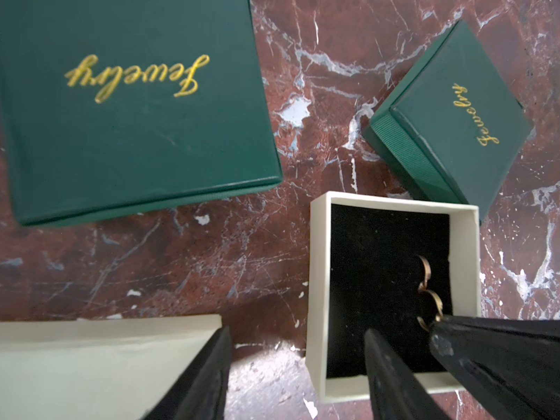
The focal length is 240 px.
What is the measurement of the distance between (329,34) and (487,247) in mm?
192

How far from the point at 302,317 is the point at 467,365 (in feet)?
0.256

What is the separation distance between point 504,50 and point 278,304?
0.938 feet

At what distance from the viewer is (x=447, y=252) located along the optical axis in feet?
0.423

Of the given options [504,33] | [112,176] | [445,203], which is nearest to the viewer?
[112,176]

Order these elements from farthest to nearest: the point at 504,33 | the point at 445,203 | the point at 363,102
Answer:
the point at 504,33, the point at 363,102, the point at 445,203

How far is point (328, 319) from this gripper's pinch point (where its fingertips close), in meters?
0.027

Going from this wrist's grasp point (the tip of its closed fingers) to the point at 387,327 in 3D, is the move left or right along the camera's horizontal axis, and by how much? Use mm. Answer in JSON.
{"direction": "right", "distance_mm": 49}

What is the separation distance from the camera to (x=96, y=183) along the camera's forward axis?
82 mm

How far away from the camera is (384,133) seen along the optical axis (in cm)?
13.2

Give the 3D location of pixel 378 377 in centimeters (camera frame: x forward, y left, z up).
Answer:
(7.7, -3.4, -5.3)

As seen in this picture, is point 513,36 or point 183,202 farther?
point 513,36

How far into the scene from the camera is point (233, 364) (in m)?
0.122

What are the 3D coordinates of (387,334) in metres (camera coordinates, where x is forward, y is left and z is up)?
(0.121, -0.058, -0.062)

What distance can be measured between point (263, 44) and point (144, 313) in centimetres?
14.5

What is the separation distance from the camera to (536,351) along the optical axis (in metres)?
0.074

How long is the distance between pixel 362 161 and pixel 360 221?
0.045m

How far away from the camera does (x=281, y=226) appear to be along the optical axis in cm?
13.3

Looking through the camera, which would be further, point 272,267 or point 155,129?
point 272,267

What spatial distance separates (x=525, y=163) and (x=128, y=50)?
297 mm

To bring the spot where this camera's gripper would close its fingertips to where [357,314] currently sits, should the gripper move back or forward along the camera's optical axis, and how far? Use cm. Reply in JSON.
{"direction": "forward", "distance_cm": 2.4}

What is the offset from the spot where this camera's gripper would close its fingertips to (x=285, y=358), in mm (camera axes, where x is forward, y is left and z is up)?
(33, 5, -25)

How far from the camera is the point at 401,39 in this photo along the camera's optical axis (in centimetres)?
16.6

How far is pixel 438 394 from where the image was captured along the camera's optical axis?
15.2 cm

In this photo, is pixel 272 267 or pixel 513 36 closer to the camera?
pixel 272 267

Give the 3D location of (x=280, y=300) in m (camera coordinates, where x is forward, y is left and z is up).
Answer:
(0.130, -0.001, -0.047)

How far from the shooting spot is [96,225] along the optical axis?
0.365 ft
